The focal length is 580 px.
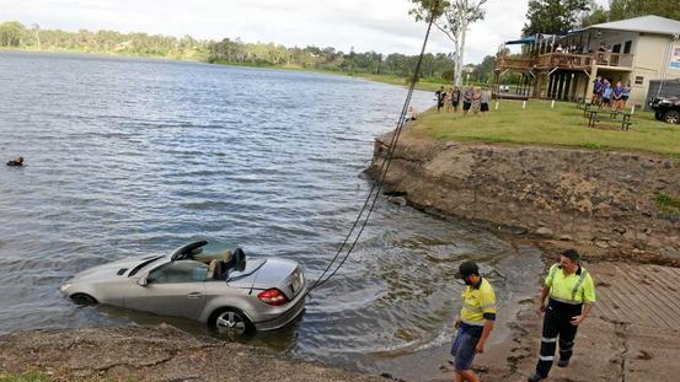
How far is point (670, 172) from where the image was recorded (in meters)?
18.8

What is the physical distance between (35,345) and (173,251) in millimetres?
3270

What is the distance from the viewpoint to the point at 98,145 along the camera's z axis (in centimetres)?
3224

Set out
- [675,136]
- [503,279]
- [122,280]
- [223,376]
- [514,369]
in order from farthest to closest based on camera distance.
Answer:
[675,136]
[503,279]
[122,280]
[514,369]
[223,376]

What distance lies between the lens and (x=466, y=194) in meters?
20.4

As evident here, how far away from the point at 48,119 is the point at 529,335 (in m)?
39.0

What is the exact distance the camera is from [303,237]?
17.9 metres

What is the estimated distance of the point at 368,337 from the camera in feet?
36.9

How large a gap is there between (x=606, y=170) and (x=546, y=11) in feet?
214

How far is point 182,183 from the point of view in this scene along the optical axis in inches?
966

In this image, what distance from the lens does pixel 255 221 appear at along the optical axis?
63.3ft

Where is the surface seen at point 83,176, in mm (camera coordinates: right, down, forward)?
(-10825, -620, 24420)

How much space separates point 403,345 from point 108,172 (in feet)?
62.1

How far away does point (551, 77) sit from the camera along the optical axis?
49298mm

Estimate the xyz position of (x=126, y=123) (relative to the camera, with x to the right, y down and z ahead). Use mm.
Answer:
(-15665, -4947, 42548)

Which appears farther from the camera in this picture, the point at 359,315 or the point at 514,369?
the point at 359,315

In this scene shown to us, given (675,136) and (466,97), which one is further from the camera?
(466,97)

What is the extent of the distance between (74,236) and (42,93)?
163 ft

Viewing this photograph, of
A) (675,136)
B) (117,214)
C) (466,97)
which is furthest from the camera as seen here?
(466,97)

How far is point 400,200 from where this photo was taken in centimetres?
2246

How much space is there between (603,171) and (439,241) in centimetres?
626

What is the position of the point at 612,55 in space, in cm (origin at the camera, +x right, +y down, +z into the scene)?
(1781, -882, 3851)

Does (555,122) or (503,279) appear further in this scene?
(555,122)
